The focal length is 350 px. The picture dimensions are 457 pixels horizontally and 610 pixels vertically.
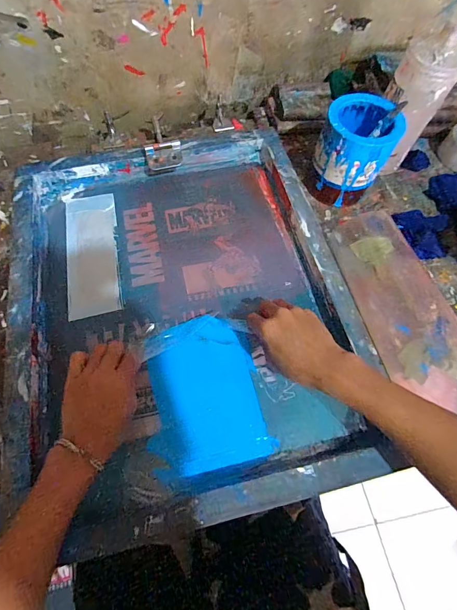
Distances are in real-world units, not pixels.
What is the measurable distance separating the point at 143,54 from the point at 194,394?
567mm

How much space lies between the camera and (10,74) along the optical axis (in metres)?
0.542

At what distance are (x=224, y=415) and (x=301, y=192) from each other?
1.185 ft

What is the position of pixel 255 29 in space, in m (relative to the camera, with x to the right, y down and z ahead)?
(0.045, -0.471, 0.566)

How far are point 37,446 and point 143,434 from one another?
0.120m

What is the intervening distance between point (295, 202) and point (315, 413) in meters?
0.314

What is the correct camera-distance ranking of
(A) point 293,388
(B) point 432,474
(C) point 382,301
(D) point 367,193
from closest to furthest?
(B) point 432,474, (A) point 293,388, (C) point 382,301, (D) point 367,193

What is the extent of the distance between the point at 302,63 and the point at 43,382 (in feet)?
2.314

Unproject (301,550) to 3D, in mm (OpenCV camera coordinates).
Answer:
(85, 291, 455)

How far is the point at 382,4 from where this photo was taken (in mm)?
580

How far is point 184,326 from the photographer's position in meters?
0.492

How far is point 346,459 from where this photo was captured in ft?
1.375

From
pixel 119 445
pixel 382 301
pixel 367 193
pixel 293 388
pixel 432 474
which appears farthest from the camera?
pixel 367 193

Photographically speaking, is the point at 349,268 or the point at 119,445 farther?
the point at 349,268

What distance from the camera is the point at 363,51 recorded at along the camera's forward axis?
0.650 m

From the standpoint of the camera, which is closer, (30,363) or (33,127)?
(30,363)

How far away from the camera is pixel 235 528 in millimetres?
462

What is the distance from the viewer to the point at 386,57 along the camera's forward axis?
618mm

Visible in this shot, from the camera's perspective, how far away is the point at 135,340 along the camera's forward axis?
476mm

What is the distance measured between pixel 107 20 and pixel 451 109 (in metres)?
0.618

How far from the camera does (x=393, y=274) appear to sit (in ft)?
1.783

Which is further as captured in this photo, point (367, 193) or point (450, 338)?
point (367, 193)

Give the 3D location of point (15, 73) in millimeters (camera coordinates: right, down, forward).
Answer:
(-362, -395, 543)
